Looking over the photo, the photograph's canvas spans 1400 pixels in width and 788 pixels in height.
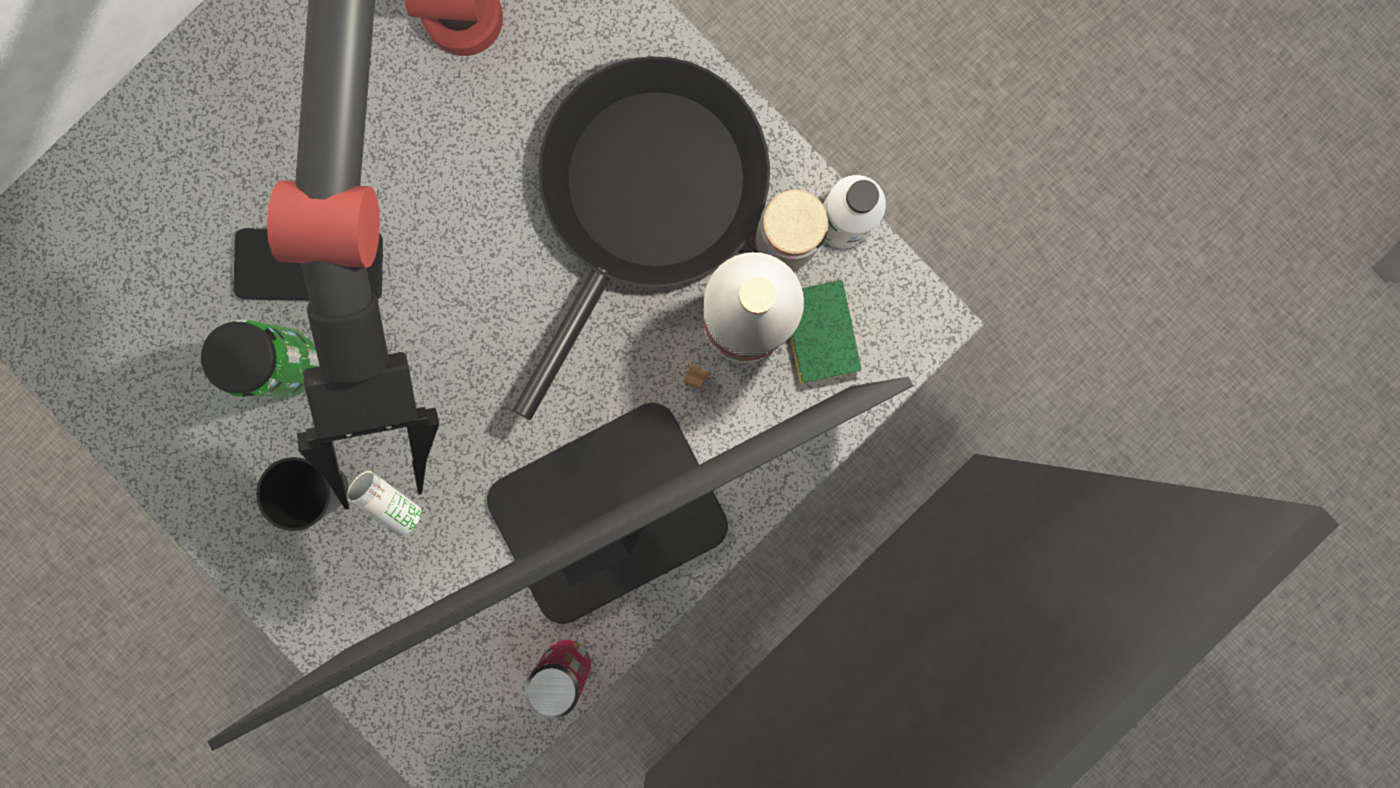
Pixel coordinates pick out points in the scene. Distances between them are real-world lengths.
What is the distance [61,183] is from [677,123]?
662mm

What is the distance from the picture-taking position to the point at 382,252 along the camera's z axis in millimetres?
1324

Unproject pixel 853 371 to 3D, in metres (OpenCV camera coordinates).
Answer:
(0.159, -0.023, 1.288)

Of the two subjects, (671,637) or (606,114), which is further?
(671,637)

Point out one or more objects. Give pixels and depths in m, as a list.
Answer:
- monitor [576, 500]: 1.314 m
- bottle [853, 210]: 1.175 m

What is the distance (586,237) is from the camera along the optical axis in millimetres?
1317

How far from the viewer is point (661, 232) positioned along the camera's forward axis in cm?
132.4

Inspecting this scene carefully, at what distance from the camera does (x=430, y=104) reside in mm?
1330

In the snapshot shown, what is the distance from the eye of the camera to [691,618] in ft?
7.129

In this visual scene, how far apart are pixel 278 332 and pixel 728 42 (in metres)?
1.205

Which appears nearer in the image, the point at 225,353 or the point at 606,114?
the point at 225,353

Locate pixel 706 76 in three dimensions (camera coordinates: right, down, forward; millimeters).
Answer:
(7, -330, 1291)

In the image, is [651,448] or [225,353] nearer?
[225,353]

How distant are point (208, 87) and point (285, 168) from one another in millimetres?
120

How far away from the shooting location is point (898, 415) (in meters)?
2.178

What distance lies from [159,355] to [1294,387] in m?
1.831

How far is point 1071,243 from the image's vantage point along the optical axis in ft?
7.159

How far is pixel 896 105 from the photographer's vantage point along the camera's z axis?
2.186m
